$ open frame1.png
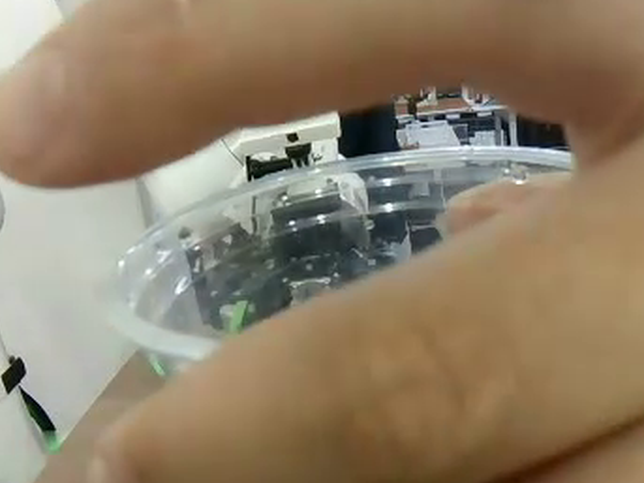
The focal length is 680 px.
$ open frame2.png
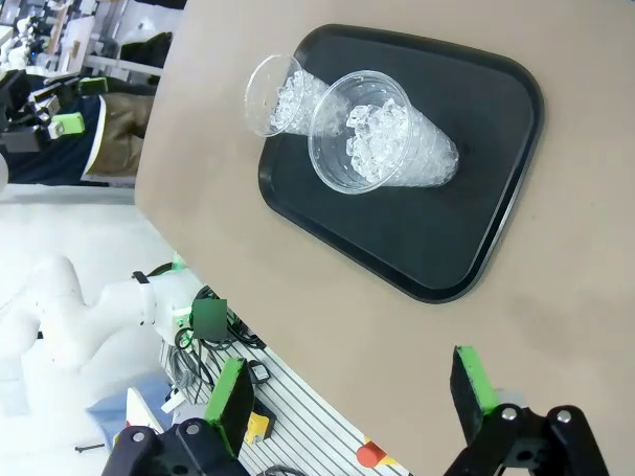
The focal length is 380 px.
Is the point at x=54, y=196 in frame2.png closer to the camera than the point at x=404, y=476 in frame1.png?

no

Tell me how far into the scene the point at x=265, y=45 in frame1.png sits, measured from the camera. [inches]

2.6 inches

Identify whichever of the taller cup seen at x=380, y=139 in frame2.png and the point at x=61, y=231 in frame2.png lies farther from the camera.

the point at x=61, y=231 in frame2.png

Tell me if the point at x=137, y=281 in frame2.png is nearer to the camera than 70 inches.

yes

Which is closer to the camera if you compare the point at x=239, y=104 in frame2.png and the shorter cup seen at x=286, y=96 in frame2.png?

the shorter cup seen at x=286, y=96 in frame2.png

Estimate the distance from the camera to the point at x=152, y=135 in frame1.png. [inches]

2.8 inches

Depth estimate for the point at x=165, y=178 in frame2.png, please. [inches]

28.9 inches

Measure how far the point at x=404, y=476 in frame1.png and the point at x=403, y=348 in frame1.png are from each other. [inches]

0.5 inches

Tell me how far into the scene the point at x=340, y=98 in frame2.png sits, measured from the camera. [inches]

11.2 inches

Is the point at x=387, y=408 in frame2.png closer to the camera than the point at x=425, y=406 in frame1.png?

no

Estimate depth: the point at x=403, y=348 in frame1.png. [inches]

2.6 inches

